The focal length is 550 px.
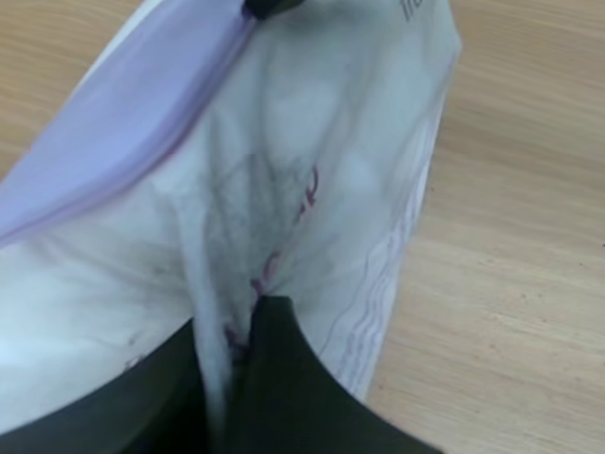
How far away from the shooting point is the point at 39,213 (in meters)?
0.13

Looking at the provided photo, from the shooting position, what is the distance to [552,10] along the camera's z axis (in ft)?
0.96

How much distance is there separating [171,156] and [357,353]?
10.5 centimetres

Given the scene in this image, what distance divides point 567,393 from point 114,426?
176 mm

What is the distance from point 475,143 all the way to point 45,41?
208 millimetres

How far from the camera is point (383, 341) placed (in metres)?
0.20

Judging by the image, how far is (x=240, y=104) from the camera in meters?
0.14

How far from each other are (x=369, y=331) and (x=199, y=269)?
9.2 centimetres

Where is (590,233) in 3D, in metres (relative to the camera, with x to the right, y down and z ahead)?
(0.122, 0.003, 0.228)

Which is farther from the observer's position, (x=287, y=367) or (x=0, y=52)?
(x=0, y=52)

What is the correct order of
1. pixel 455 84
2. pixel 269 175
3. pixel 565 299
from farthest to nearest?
pixel 455 84
pixel 565 299
pixel 269 175

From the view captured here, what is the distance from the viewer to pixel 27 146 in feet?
0.76

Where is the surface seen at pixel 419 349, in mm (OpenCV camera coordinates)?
(43, 45, 199)

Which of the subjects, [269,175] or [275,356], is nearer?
[275,356]

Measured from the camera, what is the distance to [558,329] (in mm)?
206

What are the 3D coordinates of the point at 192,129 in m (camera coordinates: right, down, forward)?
(-0.026, -0.023, 0.128)

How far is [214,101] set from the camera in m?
0.13

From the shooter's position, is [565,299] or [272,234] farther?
[565,299]

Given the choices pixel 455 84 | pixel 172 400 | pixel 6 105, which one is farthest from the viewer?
pixel 455 84

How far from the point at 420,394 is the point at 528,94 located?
0.519ft

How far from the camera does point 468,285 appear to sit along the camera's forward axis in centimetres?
21.3

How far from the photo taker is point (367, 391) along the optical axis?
191 mm

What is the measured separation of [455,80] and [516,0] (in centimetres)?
7.5
